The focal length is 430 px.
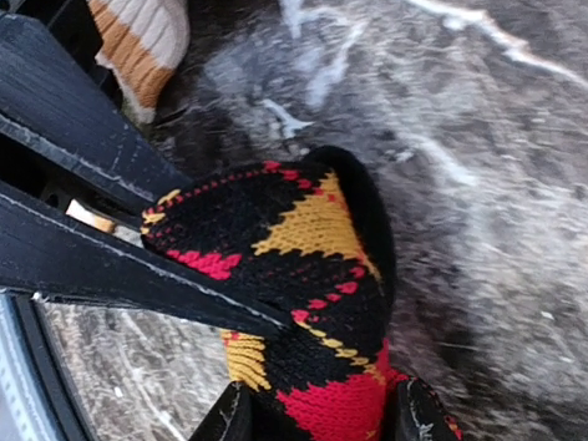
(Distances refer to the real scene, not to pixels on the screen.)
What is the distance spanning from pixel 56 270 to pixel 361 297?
0.176 ft

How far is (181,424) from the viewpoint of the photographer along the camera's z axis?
14.7 centimetres

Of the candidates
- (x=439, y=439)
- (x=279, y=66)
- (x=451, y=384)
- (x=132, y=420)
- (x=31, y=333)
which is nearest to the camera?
(x=439, y=439)

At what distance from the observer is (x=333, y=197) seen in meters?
0.08

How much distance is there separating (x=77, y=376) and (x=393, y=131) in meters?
0.19

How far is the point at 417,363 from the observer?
0.10 m

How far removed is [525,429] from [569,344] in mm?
24

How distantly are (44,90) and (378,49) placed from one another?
0.08 meters

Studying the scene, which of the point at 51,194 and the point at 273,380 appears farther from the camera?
the point at 51,194

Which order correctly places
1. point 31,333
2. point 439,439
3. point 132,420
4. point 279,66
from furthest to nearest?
point 31,333 → point 132,420 → point 279,66 → point 439,439

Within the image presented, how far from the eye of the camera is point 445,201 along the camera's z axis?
95 millimetres

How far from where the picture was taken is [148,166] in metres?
0.07

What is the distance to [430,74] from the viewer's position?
0.10m

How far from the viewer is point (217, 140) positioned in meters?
0.13

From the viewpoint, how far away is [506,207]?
0.09 m

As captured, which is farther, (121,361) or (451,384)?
(121,361)

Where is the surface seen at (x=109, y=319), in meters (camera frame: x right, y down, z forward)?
(-0.080, 0.044, 0.171)

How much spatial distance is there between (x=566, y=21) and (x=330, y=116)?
66 mm

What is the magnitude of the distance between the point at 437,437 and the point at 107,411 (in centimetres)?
16.6

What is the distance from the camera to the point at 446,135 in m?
0.10

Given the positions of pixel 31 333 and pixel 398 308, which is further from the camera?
pixel 31 333

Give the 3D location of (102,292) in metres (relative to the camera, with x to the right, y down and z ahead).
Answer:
(-0.033, 0.013, 0.068)

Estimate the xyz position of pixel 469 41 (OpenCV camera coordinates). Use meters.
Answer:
(0.042, -0.043, 0.091)
